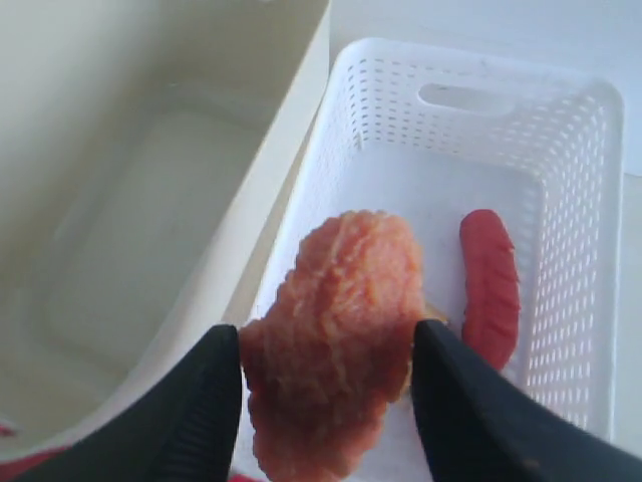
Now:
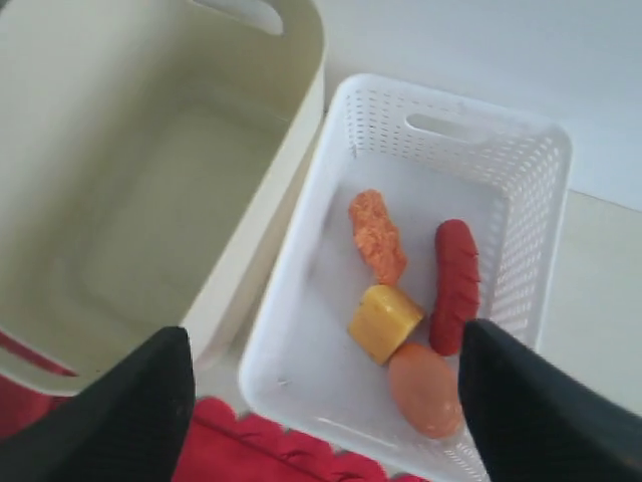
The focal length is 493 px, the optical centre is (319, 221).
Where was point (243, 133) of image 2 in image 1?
[230, 129]
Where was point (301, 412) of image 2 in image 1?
hidden
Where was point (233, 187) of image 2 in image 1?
[220, 189]
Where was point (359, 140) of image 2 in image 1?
[364, 127]
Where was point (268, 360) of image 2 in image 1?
hidden
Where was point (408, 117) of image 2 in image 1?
[421, 90]
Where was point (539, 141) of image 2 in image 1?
[578, 102]
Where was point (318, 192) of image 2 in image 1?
[319, 177]
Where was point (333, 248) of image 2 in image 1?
hidden
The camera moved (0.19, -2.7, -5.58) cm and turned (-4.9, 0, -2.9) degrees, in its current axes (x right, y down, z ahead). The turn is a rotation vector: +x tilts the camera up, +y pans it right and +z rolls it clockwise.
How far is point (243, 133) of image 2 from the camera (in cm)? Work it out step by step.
In image 1: (230, 129)
Lens distortion: small
Without the rotation = (230, 129) rotated by (4.9, 0, 2.9) degrees = (234, 80)
Shift in y = 80 − 133 = -53 px
Pixels from centre = 80 − 221 = -141 px
Depth = (focal length × move down − pixels from centre × move ahead) / shift = (493 × (-2.7) − (-141) × (-5.58)) / (-53) = (-1331.1 − 786.78) / (-53) = -2117.88 / (-53) = 40.0 cm
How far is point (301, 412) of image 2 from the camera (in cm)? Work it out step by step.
In image 1: hidden, so can't triangulate
Estimated depth ≈ 29.7 cm
